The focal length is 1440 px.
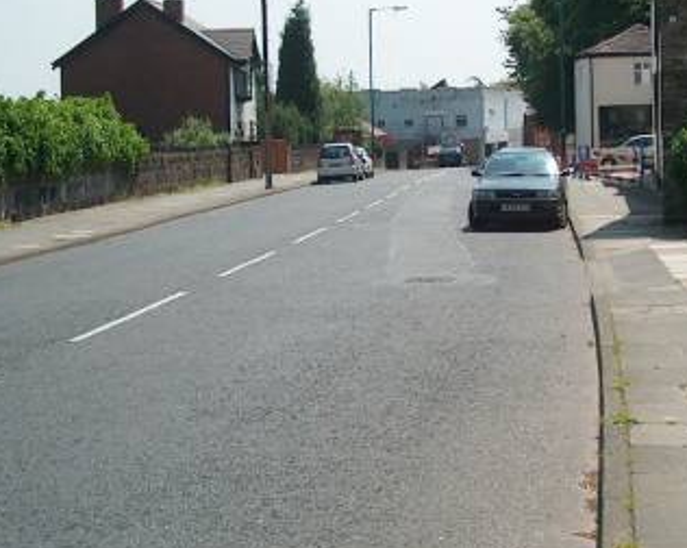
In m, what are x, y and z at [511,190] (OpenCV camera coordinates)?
(3.42, -1.70, 29.02)

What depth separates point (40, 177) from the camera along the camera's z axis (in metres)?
35.7

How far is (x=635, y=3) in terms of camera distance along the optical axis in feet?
207

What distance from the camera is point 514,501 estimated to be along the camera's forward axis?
23.7 ft

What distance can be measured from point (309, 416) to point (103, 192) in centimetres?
3267

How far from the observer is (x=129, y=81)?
77.0 m

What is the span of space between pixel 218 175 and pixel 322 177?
6239 millimetres

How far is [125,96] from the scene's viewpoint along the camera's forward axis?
3039 inches

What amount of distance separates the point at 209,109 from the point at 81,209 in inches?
1524

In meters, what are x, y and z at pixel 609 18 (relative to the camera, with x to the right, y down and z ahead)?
(12.01, -11.53, 64.01)

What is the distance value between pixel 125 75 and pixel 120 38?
196 cm

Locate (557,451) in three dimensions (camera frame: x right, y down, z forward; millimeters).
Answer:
(1248, 1032, 8355)

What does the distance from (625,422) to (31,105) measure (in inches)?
1122

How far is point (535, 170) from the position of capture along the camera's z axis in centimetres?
3023

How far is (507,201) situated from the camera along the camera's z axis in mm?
29091

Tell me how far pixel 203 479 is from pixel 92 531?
108cm

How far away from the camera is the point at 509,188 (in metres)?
29.1

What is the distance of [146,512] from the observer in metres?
7.16
